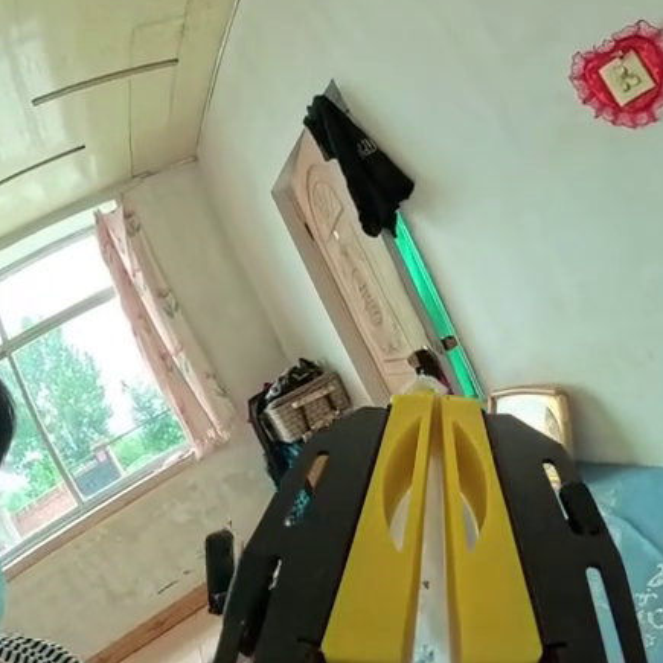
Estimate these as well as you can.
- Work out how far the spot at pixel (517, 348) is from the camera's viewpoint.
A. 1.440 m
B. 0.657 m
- A.
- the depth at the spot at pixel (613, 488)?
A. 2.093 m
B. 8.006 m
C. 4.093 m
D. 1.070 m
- D.
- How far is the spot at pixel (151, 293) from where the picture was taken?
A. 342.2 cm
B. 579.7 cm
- A.
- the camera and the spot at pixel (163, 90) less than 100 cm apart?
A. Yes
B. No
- B.
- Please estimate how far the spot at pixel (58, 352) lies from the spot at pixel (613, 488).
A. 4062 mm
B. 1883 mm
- A.
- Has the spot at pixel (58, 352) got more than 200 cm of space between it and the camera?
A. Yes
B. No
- A.
